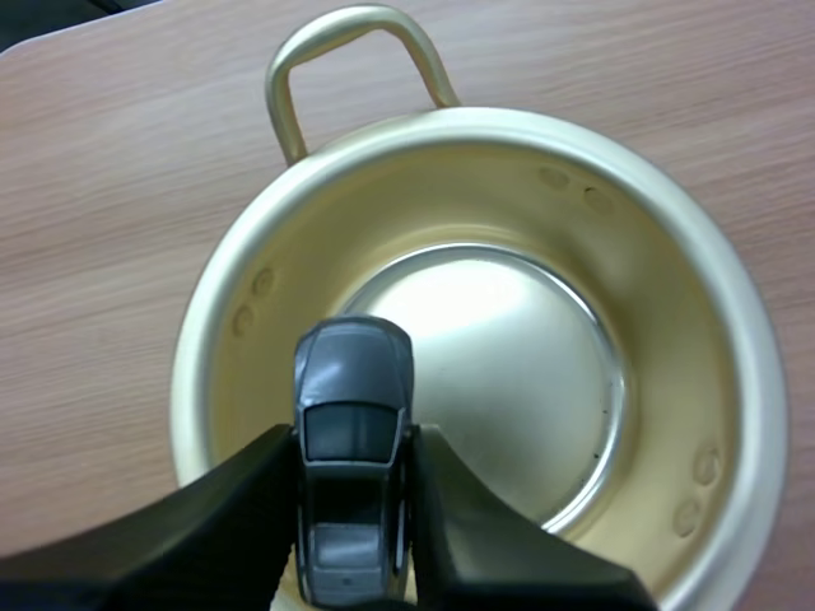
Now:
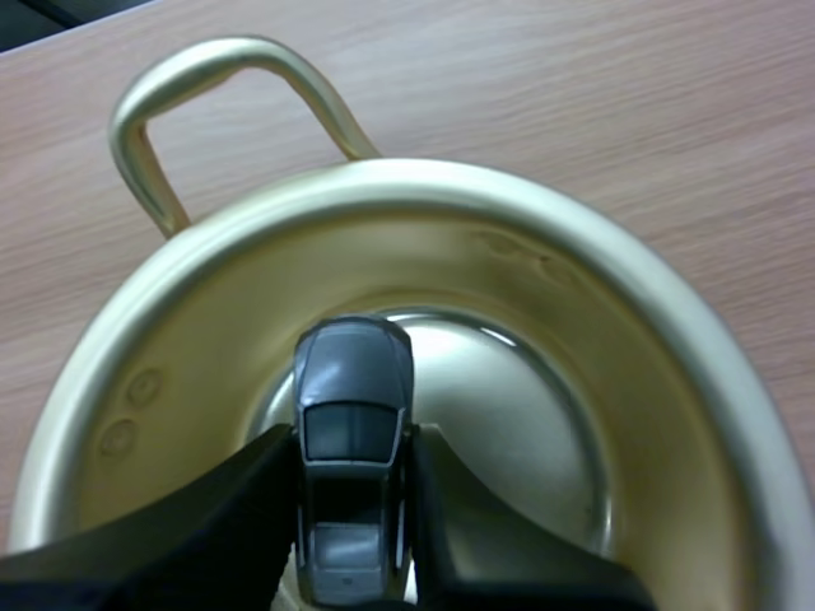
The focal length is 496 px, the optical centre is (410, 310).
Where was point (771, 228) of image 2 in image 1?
[765, 190]
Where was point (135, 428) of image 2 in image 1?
[253, 318]
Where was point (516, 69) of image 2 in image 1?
[557, 51]
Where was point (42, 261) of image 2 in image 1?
[137, 199]
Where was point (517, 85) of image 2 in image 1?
[558, 65]
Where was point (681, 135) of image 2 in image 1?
[695, 112]
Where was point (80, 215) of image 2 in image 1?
[171, 161]
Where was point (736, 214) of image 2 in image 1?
[737, 178]
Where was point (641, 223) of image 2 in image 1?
hidden
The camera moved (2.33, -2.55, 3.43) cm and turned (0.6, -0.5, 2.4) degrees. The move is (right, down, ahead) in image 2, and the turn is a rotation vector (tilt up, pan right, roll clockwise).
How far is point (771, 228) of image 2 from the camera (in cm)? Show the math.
Same point in image 1: (765, 190)
Lens distortion: small
Without the rotation = (765, 190) rotated by (-0.6, 0.5, -2.4) degrees = (765, 180)
Parallax in y = 180 - 228 = -48 px
Pixels from centre = 180 - 310 = -130 px
Depth = (focal length × move down - pixels from centre × move ahead) / parallax = (496 × (-2.55) - (-130) × 3.43) / (-48) = (-1264.8 - (-445.9)) / (-48) = -818.9 / (-48) = 17.1 cm
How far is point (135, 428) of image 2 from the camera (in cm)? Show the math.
Same point in image 1: (253, 318)
Lens distortion: small
Without the rotation = (253, 318) rotated by (-0.6, 0.5, -2.4) degrees = (258, 330)
Parallax in x = 258 - 135 = 123 px
Pixels from centre = 258 - 410 = -152 px
Depth = (focal length × move right - pixels from centre × move ahead) / parallax = (496 × 2.33 - (-152) × 3.43) / 123 = (1155.68 - (-521.36)) / 123 = 1677.04 / 123 = 13.6 cm
